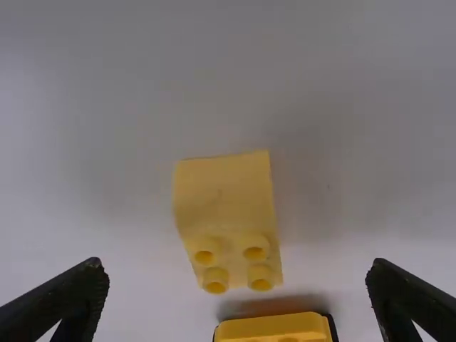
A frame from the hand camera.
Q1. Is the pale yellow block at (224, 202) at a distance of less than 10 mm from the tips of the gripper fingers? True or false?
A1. false

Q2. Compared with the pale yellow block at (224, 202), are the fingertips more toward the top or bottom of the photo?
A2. bottom

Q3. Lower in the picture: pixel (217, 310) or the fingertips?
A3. pixel (217, 310)

